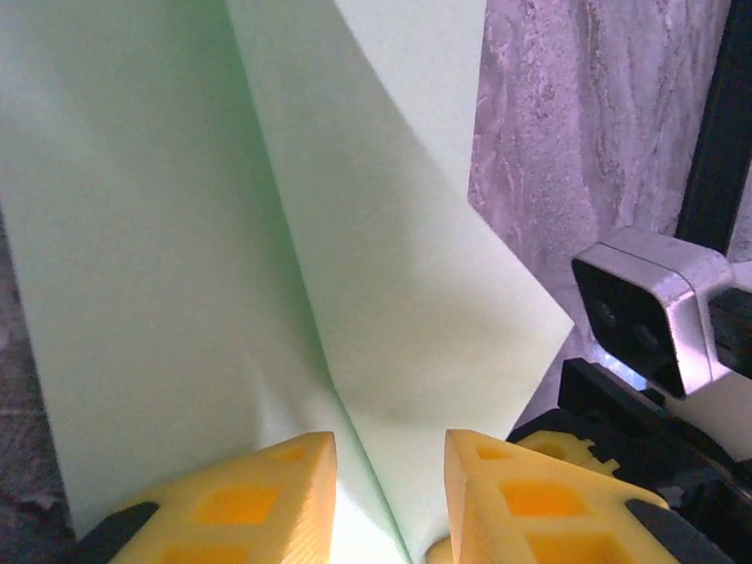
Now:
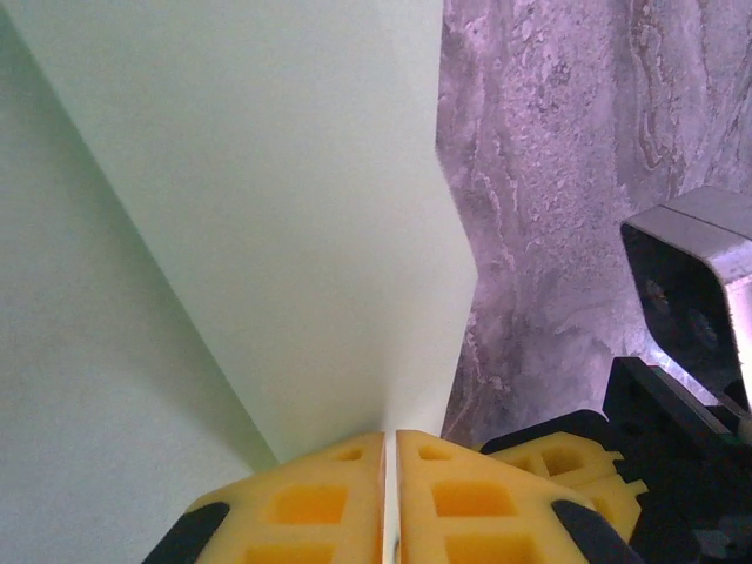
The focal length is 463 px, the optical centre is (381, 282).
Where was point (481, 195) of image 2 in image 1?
[503, 175]
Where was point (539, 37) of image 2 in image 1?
[537, 63]
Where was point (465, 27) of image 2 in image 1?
[498, 49]
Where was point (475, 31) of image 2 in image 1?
[503, 53]
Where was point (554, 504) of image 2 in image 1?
on the gripper
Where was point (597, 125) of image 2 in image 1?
[570, 134]
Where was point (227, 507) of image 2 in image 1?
on the gripper
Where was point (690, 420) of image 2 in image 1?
moved
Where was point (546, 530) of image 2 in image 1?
on the gripper
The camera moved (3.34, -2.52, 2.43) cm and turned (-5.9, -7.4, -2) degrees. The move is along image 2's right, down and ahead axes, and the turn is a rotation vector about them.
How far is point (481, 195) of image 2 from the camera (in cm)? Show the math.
In image 1: (503, 175)
Lens distortion: small
Without the rotation = (503, 175) rotated by (5.9, 7.4, 2) degrees = (579, 123)
Shift in x = 579 - 481 = 98 px
Pixels from centre = 579 - 381 = 198 px
Depth = (focal length * move right - pixels from centre * move ahead) / shift = (463 * 3.34 - 198 * 2.43) / 98 = (1546.42 - 481.14) / 98 = 1065.28 / 98 = 10.9 cm
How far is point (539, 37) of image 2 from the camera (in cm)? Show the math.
In image 1: (537, 63)
Lens distortion: small
Without the rotation = (537, 63) rotated by (5.9, 7.4, 2) degrees = (628, -6)
Shift in x = 628 - 539 = 89 px
Pixels from centre = 628 - 381 = 247 px
Depth = (focal length * move right - pixels from centre * move ahead) / shift = (463 * 3.34 - 247 * 2.43) / 89 = (1546.42 - 600.21) / 89 = 946.21 / 89 = 10.6 cm
